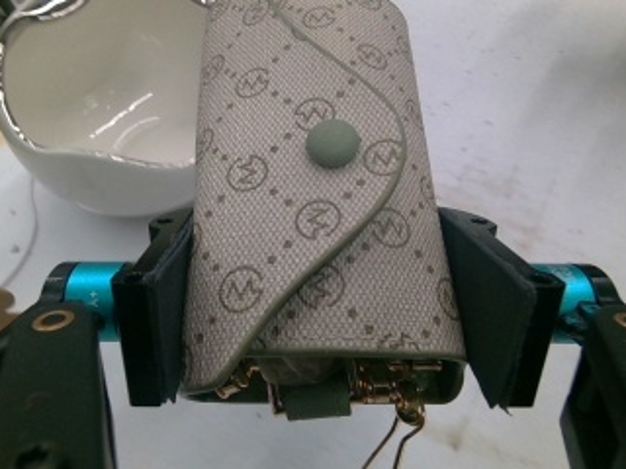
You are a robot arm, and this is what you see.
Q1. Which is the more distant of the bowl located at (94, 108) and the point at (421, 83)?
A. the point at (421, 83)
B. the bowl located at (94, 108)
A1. A

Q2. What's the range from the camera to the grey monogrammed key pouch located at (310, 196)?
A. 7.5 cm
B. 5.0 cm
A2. A

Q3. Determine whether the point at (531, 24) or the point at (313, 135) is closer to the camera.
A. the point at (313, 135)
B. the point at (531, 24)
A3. A

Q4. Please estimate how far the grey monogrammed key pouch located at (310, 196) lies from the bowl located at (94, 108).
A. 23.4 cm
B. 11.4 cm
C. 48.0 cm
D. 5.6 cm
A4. A

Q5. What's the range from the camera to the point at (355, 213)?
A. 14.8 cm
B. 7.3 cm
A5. B

